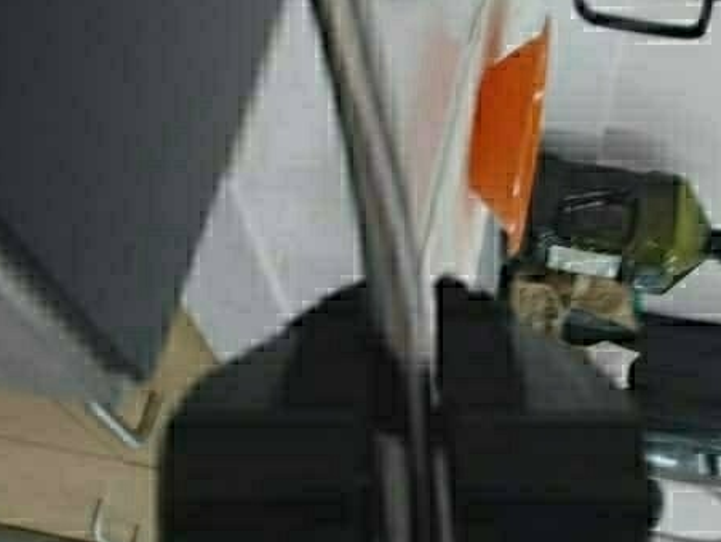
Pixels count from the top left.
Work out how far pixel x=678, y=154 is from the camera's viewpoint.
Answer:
111.6 centimeters.
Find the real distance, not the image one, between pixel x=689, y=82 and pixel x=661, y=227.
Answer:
Roughly 15.0 centimeters in a straight line.
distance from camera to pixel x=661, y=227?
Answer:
About 107.9 centimeters from the camera.
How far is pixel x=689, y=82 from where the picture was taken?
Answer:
It's about 103.4 centimeters away.
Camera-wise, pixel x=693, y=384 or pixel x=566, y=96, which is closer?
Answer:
Looks like pixel x=566, y=96.
